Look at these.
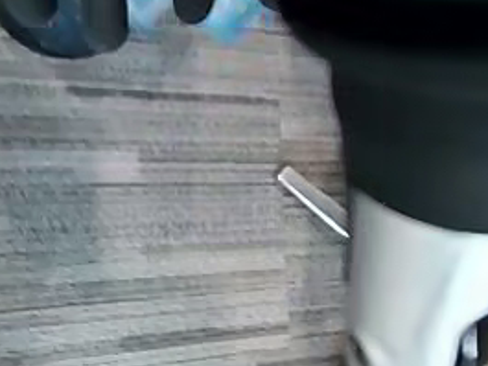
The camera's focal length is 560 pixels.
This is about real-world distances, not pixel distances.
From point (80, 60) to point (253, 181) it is 0.25 meters.
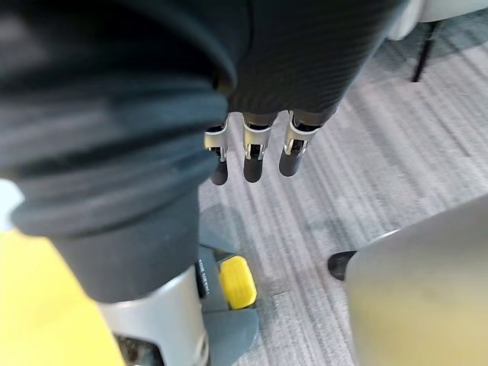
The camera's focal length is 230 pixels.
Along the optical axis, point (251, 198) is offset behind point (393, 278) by 0.51 meters.
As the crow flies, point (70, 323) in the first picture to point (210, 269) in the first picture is 0.17 meters.
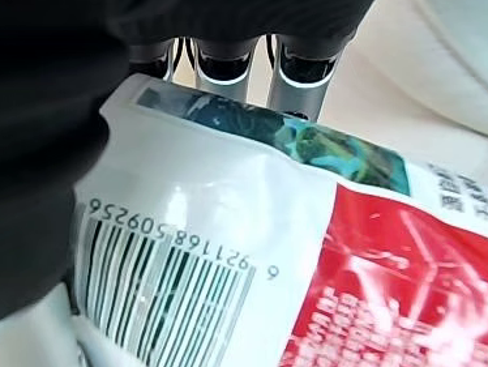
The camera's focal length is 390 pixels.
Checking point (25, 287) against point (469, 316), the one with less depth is point (25, 287).
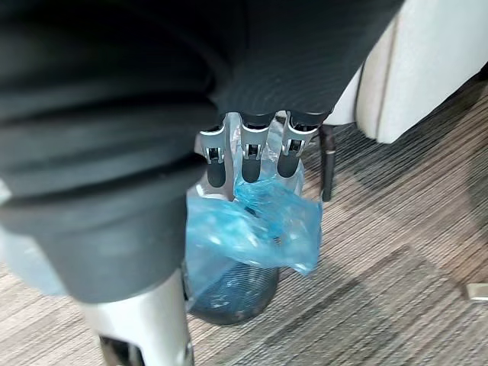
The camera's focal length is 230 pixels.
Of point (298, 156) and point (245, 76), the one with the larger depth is point (298, 156).
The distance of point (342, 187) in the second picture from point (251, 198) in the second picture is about 0.24 meters.
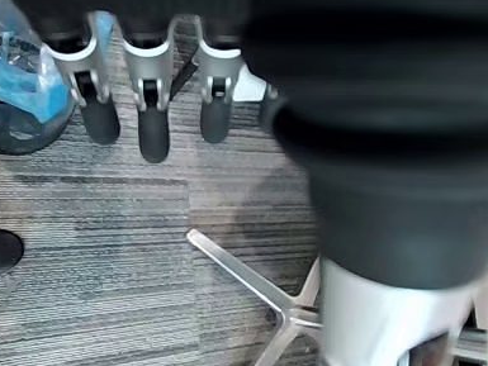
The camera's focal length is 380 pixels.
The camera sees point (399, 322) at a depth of 0.06 meters.
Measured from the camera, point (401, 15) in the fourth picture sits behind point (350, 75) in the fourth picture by 0.17 meters.
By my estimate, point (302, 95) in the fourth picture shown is 0.07 meters from the camera.
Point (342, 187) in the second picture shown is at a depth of 0.59 meters.
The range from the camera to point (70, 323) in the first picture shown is 0.57 meters.
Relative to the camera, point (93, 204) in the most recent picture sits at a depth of 0.57 meters.
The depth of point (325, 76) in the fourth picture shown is 0.06 meters.
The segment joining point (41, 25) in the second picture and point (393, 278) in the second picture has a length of 0.20 meters.
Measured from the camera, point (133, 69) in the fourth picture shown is 0.04 meters away.
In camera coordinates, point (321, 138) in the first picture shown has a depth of 0.74 meters.
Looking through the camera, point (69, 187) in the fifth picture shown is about 0.56 meters away.
